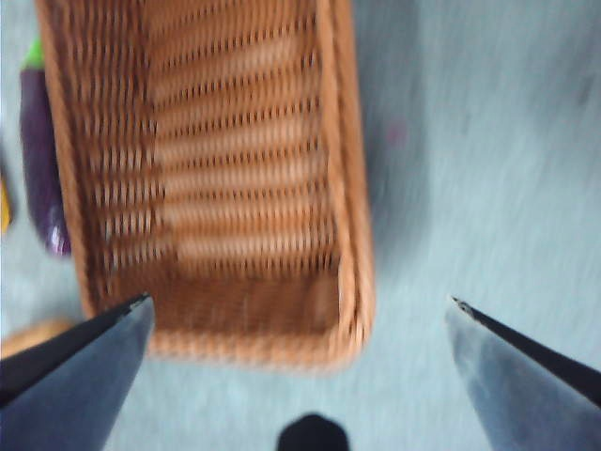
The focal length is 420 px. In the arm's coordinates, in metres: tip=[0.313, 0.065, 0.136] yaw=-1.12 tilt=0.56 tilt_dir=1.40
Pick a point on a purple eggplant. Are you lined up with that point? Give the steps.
Purple eggplant: at (44, 199)
Where the gripper would land: (374, 273)
Error right in the image ≈ -0.254 m
Error up in the image ≈ 0.030 m
Image right, in the arm's axes = (cos(yaw), sin(yaw)) = (cos(-1.12), sin(-1.12)) = (0.436, -0.900)
Image up, in the arm's axes = (-sin(yaw), cos(yaw)) = (0.900, 0.436)
Move = error right × image right + error up × image up = -0.254 × (0.436, -0.900) + 0.030 × (0.900, 0.436) = (-0.084, 0.242) m
Goal = tip + move = (0.313, 0.065) + (-0.084, 0.242) = (0.229, 0.307) m
Distance to move = √((-0.084)² + 0.242²) = 0.256 m
Lined up (within 0.02 m)? 0.256 ≥ 0.02, so no
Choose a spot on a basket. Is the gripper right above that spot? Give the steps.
Basket: at (209, 147)
Where the gripper would land: (374, 273)
Error right in the image ≈ -0.127 m
Error up in the image ≈ 0.067 m
Image right, in the arm's axes = (cos(yaw), sin(yaw)) = (cos(-1.12), sin(-1.12)) = (0.436, -0.900)
Image up, in the arm's axes = (-sin(yaw), cos(yaw)) = (0.900, 0.436)
Move = error right × image right + error up × image up = -0.127 × (0.436, -0.900) + 0.067 × (0.900, 0.436) = (0.005, 0.144) m
Goal = tip + move = (0.313, 0.065) + (0.005, 0.144) = (0.318, 0.209) m
Distance to move = √(0.005² + 0.144²) = 0.144 m
Lined up (within 0.02 m)? 0.144 ≥ 0.02, so no
